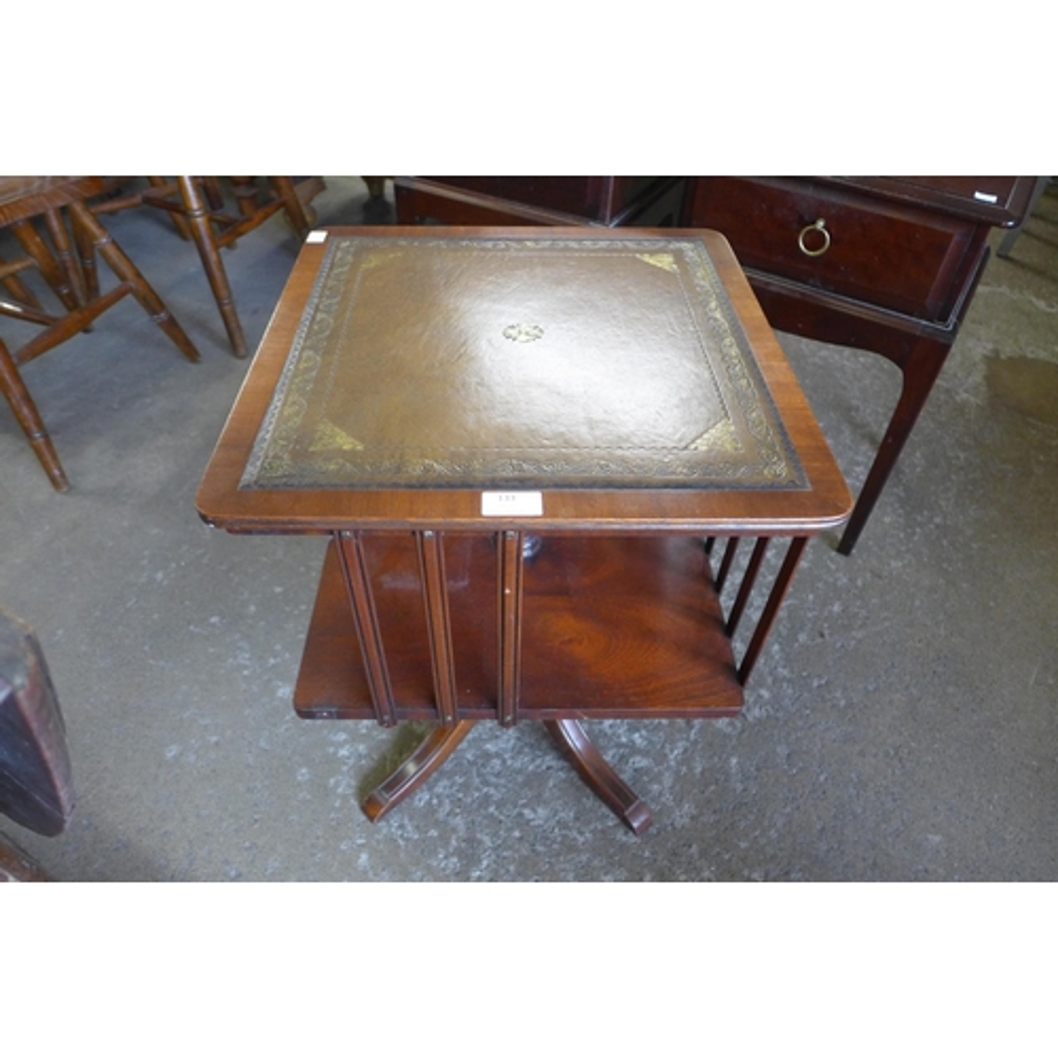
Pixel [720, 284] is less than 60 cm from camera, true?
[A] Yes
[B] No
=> [B]
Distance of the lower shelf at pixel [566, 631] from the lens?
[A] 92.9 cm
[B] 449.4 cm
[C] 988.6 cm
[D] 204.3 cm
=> [A]
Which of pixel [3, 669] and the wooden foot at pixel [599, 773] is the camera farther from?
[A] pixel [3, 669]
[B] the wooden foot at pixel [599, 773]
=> [B]
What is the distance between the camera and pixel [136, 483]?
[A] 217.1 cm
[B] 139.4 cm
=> [B]
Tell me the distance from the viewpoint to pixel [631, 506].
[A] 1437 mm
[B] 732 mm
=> [B]
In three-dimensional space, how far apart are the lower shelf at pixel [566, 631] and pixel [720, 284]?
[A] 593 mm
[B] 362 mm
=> [B]
